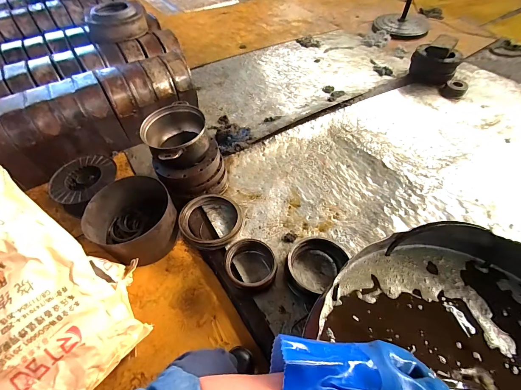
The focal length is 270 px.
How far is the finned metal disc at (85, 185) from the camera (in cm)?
100.1
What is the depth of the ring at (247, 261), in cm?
81.1
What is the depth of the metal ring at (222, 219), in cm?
90.9
